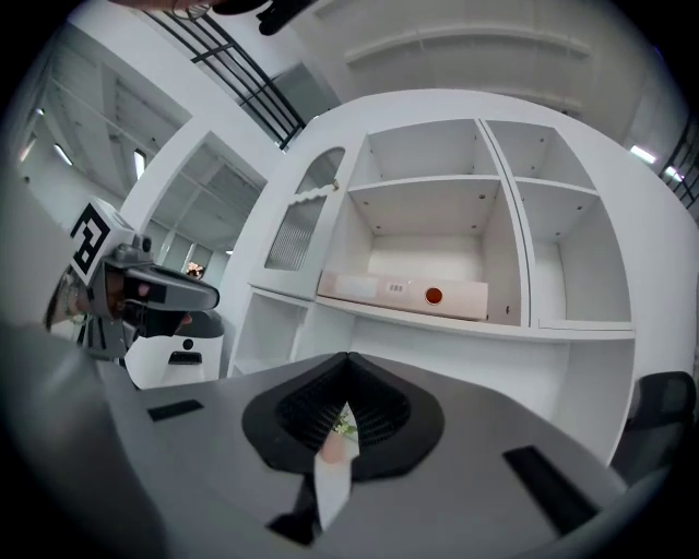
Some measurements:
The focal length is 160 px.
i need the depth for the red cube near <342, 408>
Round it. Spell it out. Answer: No red cube visible
